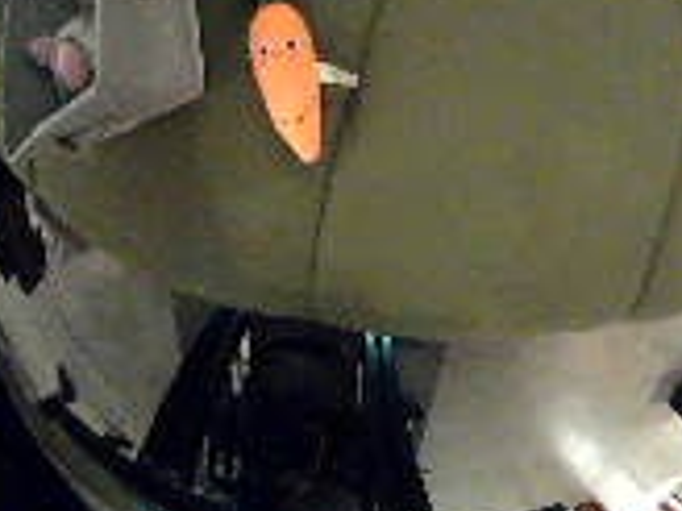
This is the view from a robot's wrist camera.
> is the point at (496, 321) nearer to camera compared to the point at (380, 197)
Answer yes or no.
No
> What is the depth value of the point at (264, 85)?
Roughly 290 mm
> Estimate the distance between the camera and the point at (675, 305).
Roughly 436 mm
> Which one is deeper in the image, the point at (630, 342) or the point at (434, 6)?
The point at (630, 342)
> What depth does the camera see the point at (542, 380) at?
Roughly 1110 mm
> Any idea how far the point at (675, 305) is from the point at (434, 6)?
Roughly 764 mm
> Now find how far the point at (496, 321) is from the point at (542, 380).
Roughly 945 mm
